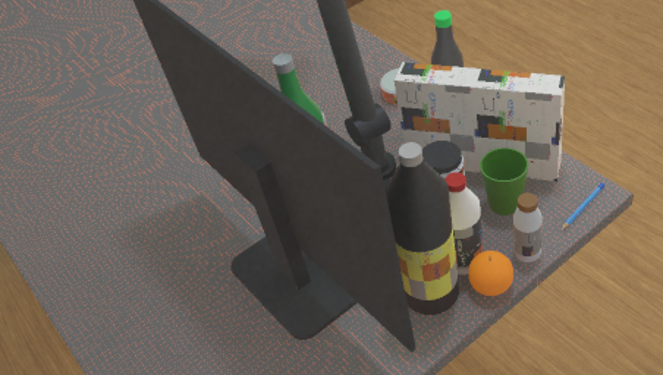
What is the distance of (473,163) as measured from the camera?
1325mm

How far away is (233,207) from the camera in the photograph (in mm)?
1392

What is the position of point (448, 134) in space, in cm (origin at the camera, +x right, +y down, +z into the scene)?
(20.4, -9.4, 129.4)

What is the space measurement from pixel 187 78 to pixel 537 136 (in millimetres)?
568

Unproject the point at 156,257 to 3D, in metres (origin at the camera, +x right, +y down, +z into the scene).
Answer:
(-0.295, 0.118, 1.343)

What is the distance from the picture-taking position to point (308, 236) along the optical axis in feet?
3.60

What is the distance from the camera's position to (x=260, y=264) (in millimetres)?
1273

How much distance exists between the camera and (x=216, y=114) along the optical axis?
1132 mm

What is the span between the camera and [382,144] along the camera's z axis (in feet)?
4.30

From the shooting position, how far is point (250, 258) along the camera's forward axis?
1286 millimetres

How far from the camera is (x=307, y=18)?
70.38 inches

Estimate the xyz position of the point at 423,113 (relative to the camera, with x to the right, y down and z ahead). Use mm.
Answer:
(158, -128, 1278)

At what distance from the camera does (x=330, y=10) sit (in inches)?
45.07

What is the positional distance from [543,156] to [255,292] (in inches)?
20.92
